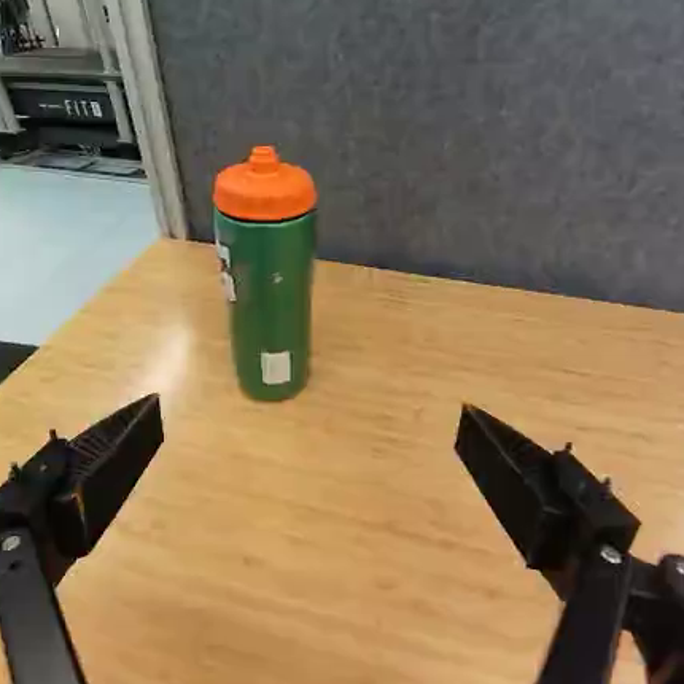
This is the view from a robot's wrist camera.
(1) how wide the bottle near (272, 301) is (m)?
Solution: 0.066 m
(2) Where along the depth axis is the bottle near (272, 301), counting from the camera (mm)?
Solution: 282 mm
